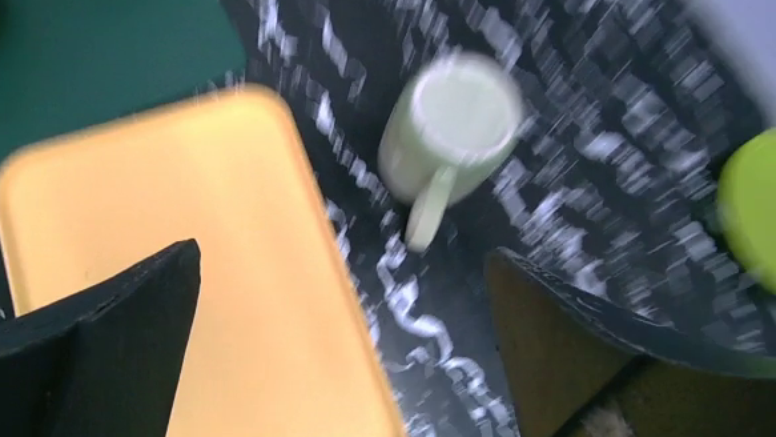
<question>Does the mug seen at <454, 120> appear to the left or to the right of the orange tray seen at <286, 420> in the frame?</question>
<answer>right</answer>
<question>Which way in the image, up or down, should the robot move the orange tray seen at <286, 420> to put it at the mug seen at <454, 120>?</question>
<answer>up</answer>
